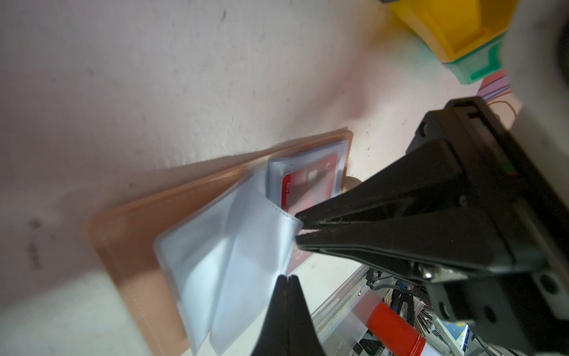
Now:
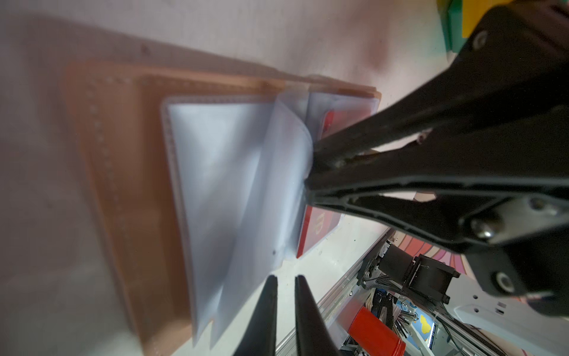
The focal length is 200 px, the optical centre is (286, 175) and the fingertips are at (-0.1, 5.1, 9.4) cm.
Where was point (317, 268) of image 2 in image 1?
[314, 278]
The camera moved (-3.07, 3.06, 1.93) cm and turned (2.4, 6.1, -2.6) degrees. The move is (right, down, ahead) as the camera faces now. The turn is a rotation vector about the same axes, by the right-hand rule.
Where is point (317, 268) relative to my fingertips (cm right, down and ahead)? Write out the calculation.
In image 1: (314, 278)
Lens distortion: small
Without the rotation = (314, 278) rotated by (-2.4, -6.1, 2.6) degrees = (288, 289)
Parallax in x = 288 - 317 = -29 px
Pixels from centre = 288 - 286 = 2 px
Depth = (focal length · move right - pixels from centre · move ahead) / parallax = (200 · (-3.07) - 2 · 1.93) / (-29) = (-614 - 3.86) / (-29) = -617.86 / (-29) = 21.3 cm
Right of the camera ≈ 3.4 cm
Down from the camera ≈ 9.3 cm
From the fingertips = (right, down, depth) - fingertips = (3.4, 9.3, 21.3) - (-0.1, 5.1, 9.4) = (3.5, 4.2, 11.9) cm
Is that point where the fingertips would close? no
